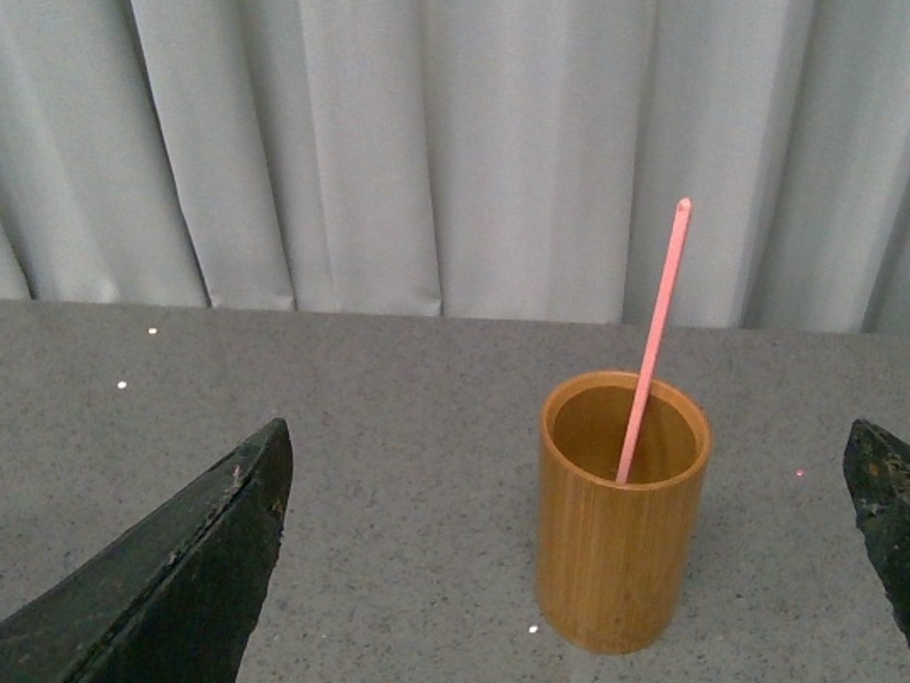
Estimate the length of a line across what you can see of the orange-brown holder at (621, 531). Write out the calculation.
Real size ≈ 7.5 cm
Opposite edges: (539, 510), (695, 514)
Size in the image = √((695 - 539)² + (514 - 510)²) = 156 px
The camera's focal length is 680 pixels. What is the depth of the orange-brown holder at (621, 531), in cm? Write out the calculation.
Depth = focal length × real size / size in the image = 680 × 7.5 / 156 = 32.7 cm
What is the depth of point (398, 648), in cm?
36.3
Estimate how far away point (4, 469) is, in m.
0.475
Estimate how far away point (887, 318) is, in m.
0.678
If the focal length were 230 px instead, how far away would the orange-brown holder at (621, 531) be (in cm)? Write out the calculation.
Depth = focal length × real size / size in the image = 230 × 7.5 / 156 = 11.1 cm
